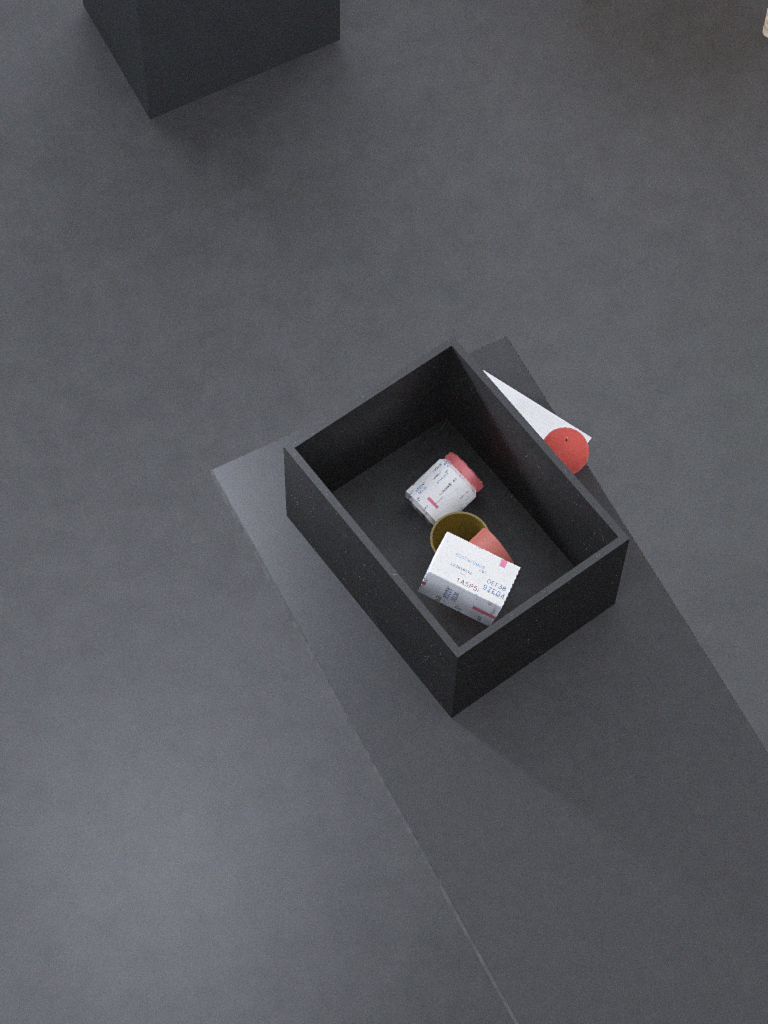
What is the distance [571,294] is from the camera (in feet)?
16.486

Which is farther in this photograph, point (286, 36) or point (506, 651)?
point (286, 36)

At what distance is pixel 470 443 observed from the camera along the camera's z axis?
3.915 metres

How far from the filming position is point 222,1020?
4.390 meters

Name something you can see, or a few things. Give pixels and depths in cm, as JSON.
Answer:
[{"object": "box", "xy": [469, 579], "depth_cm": 359.7}]

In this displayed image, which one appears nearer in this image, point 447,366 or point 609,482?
point 447,366

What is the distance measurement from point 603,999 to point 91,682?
55.89 inches

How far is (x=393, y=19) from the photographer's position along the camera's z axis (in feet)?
17.407

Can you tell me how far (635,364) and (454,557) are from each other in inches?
56.91

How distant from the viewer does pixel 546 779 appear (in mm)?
3692

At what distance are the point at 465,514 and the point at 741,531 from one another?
45.71 inches

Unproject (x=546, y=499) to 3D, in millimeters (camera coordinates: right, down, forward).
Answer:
(234, -18, 3774)

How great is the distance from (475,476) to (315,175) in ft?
4.891

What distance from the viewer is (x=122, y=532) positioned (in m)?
4.788

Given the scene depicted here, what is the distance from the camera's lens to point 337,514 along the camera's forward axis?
3.633 m

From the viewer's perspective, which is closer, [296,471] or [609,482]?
[296,471]

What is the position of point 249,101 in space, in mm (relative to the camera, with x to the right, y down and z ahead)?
(-268, -817, 5212)

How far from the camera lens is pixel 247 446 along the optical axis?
4.870 m
